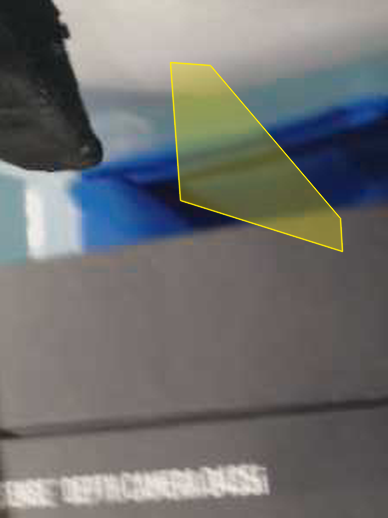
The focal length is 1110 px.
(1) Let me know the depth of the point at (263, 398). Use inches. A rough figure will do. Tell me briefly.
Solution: 7 inches, roughly.
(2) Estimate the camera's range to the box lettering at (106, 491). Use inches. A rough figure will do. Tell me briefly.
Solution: It's roughly 8 inches from the lens.
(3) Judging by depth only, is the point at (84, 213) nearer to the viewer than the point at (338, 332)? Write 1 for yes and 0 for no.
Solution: 0
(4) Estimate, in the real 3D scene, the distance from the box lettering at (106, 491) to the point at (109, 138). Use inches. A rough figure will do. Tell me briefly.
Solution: Just about 4 inches.
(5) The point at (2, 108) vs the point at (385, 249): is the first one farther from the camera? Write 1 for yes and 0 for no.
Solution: 0
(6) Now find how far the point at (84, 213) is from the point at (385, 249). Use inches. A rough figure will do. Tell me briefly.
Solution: My estimate is 5 inches.
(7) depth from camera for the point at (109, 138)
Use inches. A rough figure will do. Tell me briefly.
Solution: Roughly 10 inches from the viewpoint.
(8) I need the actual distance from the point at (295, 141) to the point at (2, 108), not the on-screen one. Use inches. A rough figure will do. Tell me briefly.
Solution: That's roughly 5 inches.
